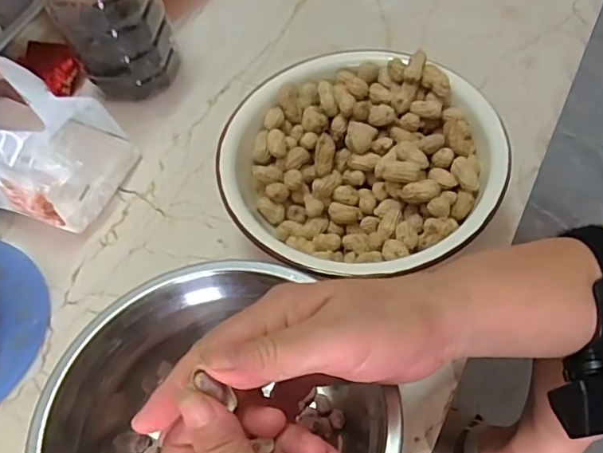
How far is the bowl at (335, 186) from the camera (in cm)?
38.8
